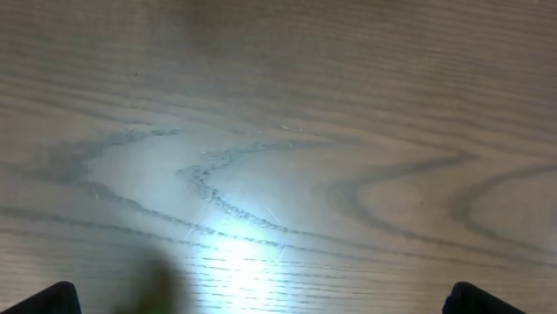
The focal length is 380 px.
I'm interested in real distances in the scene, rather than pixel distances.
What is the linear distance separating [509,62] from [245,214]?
8.86 inches

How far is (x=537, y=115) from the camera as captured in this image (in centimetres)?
30.4

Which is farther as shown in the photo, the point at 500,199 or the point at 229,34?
the point at 500,199

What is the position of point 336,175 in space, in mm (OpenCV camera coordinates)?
(43, 14, 289)

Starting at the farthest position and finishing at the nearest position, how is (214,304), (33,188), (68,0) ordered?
(214,304) → (33,188) → (68,0)

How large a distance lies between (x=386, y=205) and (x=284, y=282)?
0.102 metres

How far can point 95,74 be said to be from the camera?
0.800ft

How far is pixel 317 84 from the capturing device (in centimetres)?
27.0

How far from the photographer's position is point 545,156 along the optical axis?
31.5cm

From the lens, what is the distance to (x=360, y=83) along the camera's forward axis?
27.5 cm

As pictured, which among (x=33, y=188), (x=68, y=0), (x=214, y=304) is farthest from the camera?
(x=214, y=304)

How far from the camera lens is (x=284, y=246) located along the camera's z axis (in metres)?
0.298

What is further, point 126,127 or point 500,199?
point 500,199

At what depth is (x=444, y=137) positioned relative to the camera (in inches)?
11.64

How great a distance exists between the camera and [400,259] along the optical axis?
318mm

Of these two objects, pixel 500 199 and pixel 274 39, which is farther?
pixel 500 199

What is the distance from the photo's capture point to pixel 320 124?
277 millimetres

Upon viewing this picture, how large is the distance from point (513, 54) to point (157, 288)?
1.051ft

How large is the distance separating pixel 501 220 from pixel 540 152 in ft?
0.203

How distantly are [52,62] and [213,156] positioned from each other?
121 millimetres

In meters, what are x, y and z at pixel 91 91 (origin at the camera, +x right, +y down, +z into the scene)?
(-0.124, -0.043, 0.246)

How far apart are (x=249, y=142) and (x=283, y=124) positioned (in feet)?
0.089

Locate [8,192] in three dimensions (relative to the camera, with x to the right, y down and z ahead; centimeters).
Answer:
(-18.9, 2.5, 25.3)
